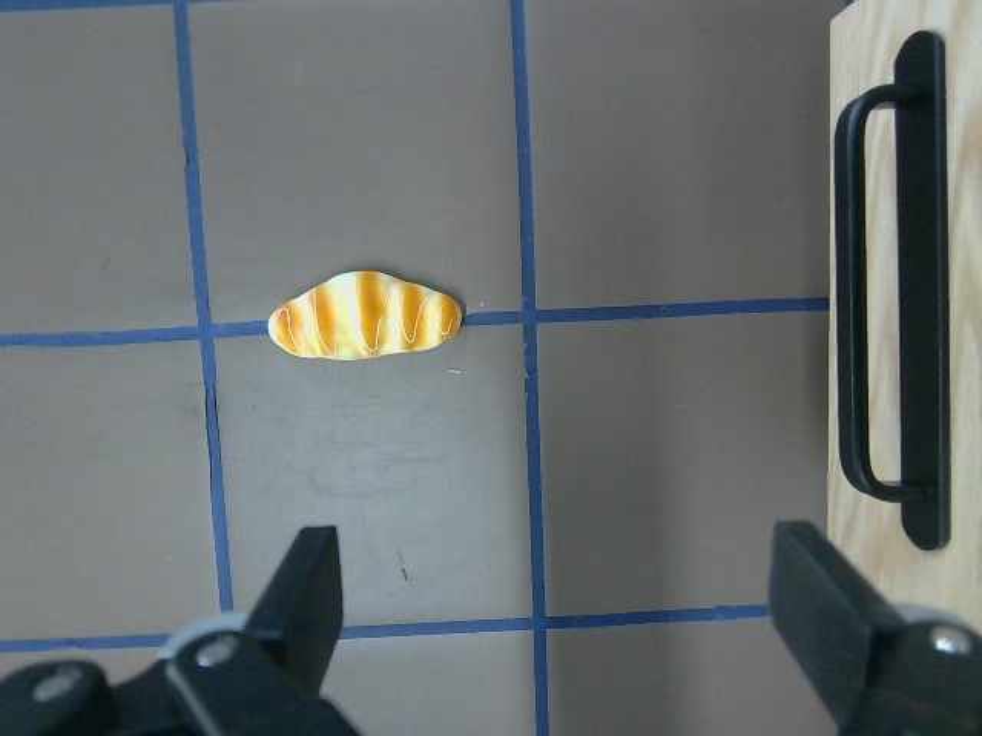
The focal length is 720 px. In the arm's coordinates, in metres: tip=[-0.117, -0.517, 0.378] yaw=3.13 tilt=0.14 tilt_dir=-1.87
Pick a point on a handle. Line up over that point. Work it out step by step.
Handle: pixel (915, 92)
Going straight down, the gripper lands at: (511, 379)
Offset right in the image ≈ 0.169 m
Offset up in the image ≈ 0.143 m
Image right, in the arm's axes = (cos(yaw), sin(yaw)) = (cos(3.13), sin(3.13)) = (-1.000, 0.012)
Image up, in the arm's axes = (-sin(yaw), cos(yaw)) = (-0.012, -1.000)
Move = offset right · image right + offset up · image up = 0.169 · (-1.000, 0.012) + 0.143 · (-0.012, -1.000) = (-0.171, -0.141) m
New position = tip + move = (-0.117, -0.517) + (-0.171, -0.141) = (-0.288, -0.658) m
Distance to move = √((-0.171)² + (-0.141)²) = 0.222 m
Already lined up (within 0.02 m)? 0.222 ≥ 0.02, so no
